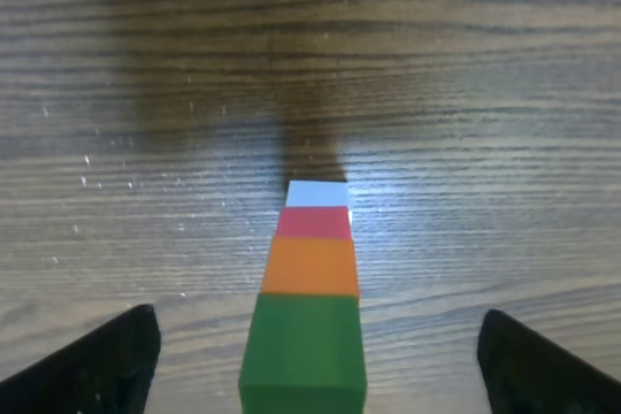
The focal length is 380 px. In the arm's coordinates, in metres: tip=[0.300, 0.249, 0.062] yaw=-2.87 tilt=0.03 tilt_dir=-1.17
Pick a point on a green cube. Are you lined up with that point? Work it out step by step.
Green cube: pixel (303, 369)
Spot straight below the gripper: (320, 200)
Gap right in the picture ≈ -0.002 m
Gap up in the picture ≈ 0.008 m, after correcting for the viewing angle (in raw pixels, the point is below the landing spot)
Picture right, in the arm's axes = (cos(yaw), sin(yaw)) = (cos(-2.87), sin(-2.87)) = (-0.963, -0.268)
Picture up, in the arm's axes = (-sin(yaw), cos(yaw)) = (0.268, -0.963)
Move = gap right * picture right + gap up * picture up = -0.002 * (-0.963, -0.268) + 0.008 * (0.268, -0.963) = (0.004, -0.007) m
Target = tip + move = (0.300, 0.249) + (0.004, -0.007) = (0.304, 0.242) m
Distance to move = sqrt(0.004^2 + (-0.007)^2) = 0.008 m
Lined up (within 0.02 m)? 0.008 < 0.02, so yes
